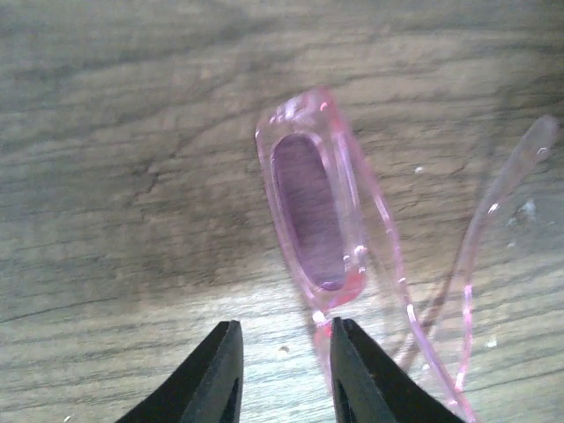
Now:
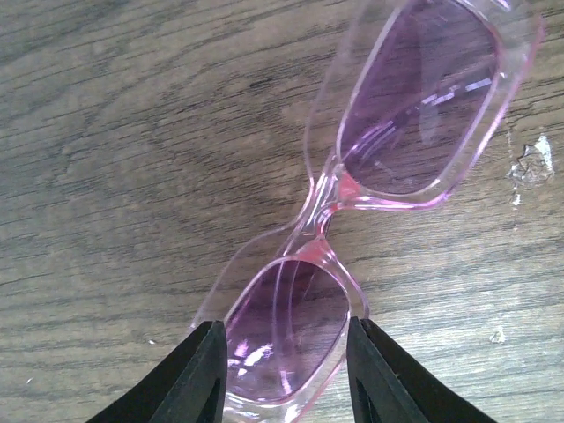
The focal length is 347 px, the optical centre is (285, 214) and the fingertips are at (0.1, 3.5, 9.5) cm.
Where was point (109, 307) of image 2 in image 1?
[177, 332]
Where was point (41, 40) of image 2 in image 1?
[143, 54]
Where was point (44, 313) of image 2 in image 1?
[99, 341]
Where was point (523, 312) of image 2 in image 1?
[508, 323]
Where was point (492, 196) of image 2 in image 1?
[497, 239]
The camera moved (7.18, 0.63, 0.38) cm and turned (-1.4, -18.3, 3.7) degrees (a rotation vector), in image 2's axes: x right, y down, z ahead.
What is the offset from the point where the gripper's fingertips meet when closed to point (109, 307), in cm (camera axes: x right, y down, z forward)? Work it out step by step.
Match in image 1: (177, 332)
Lens distortion: small
With the camera's turn undone = (177, 332) rotated by (1.4, 18.3, -3.7) degrees = (299, 321)
Shift in x = 299 − 109 = 190 px
Pixels from centre = 299 − 285 = 14 px
Depth = (focal length × move right − pixels from centre × move ahead) / shift = (347 × 7.18 − 14 × 0.38) / 190 = (2491.46 − 5.32) / 190 = 2486.14 / 190 = 13.1 cm
Right of the camera = (x − centre x) × depth / focal length = (109 − 285) × 13.1 / 347 = -6.6 cm
Down from the camera = (y − centre y) × depth / focal length = (307 − 214) × 13.1 / 347 = 3.5 cm
From the fingertips = (right, down, depth) − fingertips = (-6.6, 3.5, 13.1) − (0.1, 3.5, 9.5) = (-6.7, 0.0, 3.6) cm
Between the fingers? no
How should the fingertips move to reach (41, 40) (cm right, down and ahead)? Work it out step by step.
Match in image 1: (143, 54)
Lens distortion: small
With the camera's turn undone = (143, 54) rotated by (1.4, 18.3, -3.7) degrees = (251, 62)
Shift in x = 251 − 41 = 210 px
Pixels from centre = 251 − 285 = -34 px
Depth = (focal length × move right − pixels from centre × move ahead) / shift = (347 × 7.18 − (-34) × 0.38) / 210 = (2491.46 − (-12.92)) / 210 = 2504.38 / 210 = 11.9 cm
Right of the camera = (x − centre x) × depth / focal length = (41 − 285) × 11.9 / 347 = -8.4 cm
Down from the camera = (y − centre y) × depth / focal length = (40 − 214) × 11.9 / 347 = -6.0 cm
From the fingertips = (right, down, depth) − fingertips = (-8.4, -6.0, 11.9) − (0.1, 3.5, 9.5) = (-8.5, -9.5, 2.4) cm
Between the fingers? no
